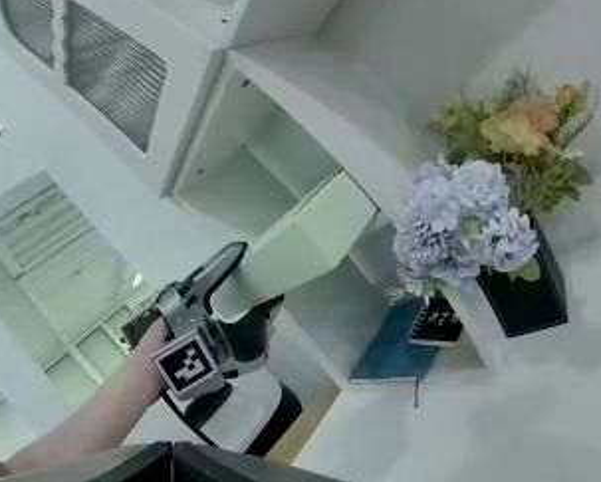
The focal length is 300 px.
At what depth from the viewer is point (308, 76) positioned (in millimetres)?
370

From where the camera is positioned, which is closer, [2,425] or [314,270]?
[314,270]

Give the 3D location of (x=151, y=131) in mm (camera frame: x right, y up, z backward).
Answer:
(-212, 176, -417)

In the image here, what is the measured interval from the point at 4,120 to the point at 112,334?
3.955m

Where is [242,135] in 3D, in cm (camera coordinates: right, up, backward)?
(-9.4, 19.1, -54.2)

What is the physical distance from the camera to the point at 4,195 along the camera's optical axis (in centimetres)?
118.6

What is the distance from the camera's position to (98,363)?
383.3cm

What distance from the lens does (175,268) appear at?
1189 mm

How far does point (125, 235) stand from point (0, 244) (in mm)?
1337

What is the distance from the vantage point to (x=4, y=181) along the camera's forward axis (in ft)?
3.926

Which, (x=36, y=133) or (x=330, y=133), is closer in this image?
(x=330, y=133)

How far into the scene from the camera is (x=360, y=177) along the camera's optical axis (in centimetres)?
33.6

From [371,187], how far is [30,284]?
3.223 meters

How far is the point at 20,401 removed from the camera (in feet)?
2.770

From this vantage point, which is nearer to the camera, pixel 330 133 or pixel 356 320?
pixel 330 133

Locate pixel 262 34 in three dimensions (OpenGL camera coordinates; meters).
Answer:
(-0.027, 0.247, -0.343)

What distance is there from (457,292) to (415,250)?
109 millimetres

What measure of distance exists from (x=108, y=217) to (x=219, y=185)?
1033 mm

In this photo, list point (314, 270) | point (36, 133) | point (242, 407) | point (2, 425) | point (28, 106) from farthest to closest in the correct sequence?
point (2, 425) → point (36, 133) → point (28, 106) → point (242, 407) → point (314, 270)

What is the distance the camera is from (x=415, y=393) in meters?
0.416

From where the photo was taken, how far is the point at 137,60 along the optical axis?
0.353 m

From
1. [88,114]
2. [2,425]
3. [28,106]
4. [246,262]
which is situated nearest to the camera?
[246,262]

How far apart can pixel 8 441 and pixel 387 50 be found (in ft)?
19.448
